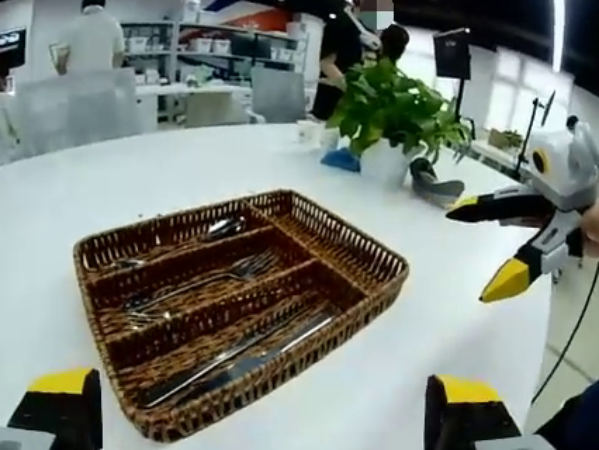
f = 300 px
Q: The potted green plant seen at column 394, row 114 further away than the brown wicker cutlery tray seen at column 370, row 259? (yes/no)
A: yes
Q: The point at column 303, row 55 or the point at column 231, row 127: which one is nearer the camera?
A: point at column 231, row 127
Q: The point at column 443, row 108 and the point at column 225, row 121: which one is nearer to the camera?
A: point at column 443, row 108
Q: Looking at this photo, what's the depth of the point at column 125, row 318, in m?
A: 0.259
